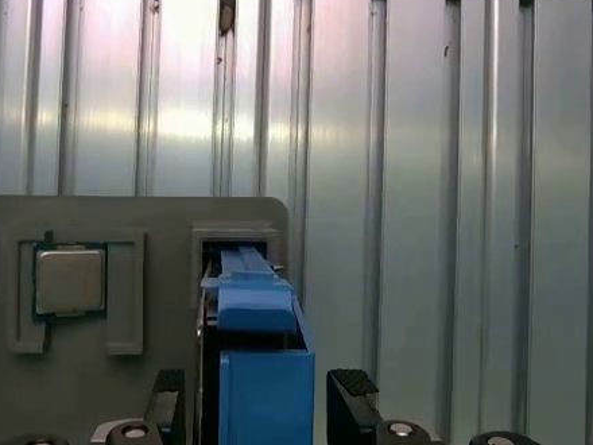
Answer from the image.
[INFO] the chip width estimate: 1.3 in
